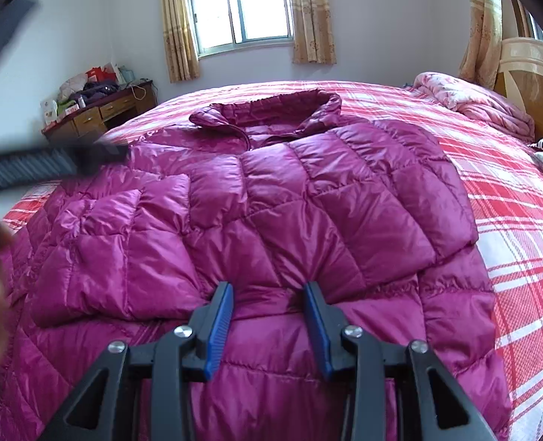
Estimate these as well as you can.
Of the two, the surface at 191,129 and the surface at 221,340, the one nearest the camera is the surface at 221,340.
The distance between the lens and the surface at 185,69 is 69 inches.
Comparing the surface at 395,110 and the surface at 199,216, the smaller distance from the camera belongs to the surface at 199,216.
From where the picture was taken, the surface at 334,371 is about 2 inches away.
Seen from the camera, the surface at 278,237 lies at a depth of 5 inches.
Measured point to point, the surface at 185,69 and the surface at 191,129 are 82 inches apart.
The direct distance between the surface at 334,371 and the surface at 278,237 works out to 3 inches.
